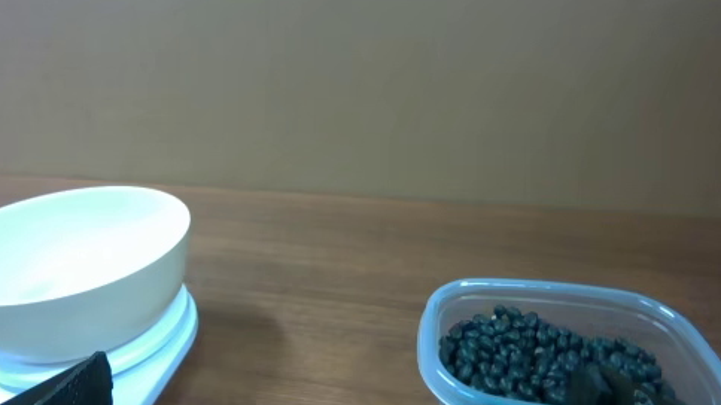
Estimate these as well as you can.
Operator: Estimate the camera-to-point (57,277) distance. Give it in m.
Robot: 0.382
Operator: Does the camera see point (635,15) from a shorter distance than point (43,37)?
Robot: Yep
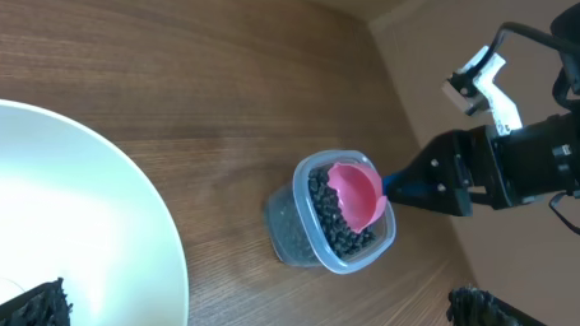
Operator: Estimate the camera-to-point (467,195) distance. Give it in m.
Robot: 0.321
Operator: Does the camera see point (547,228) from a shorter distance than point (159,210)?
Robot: Nope
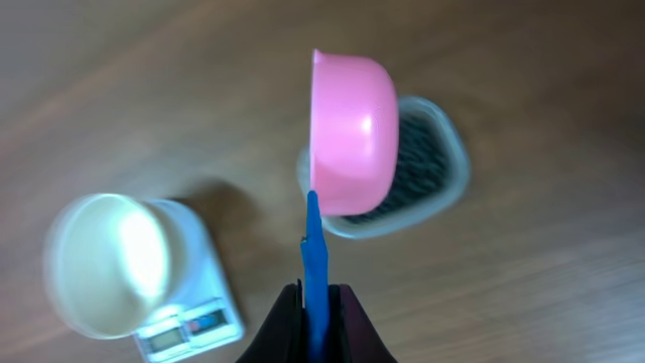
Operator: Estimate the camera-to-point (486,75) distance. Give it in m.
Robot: 0.379
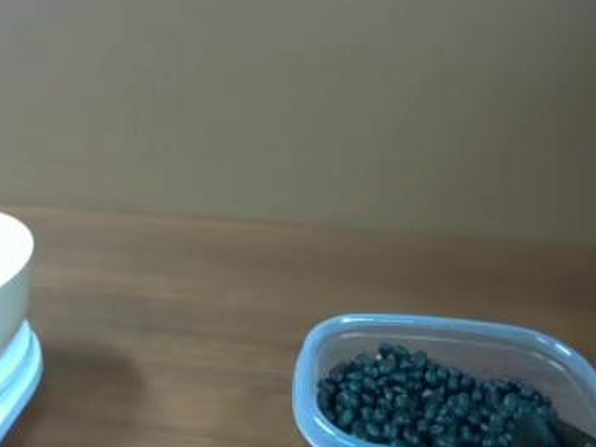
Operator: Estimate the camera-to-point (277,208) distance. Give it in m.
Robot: 0.634
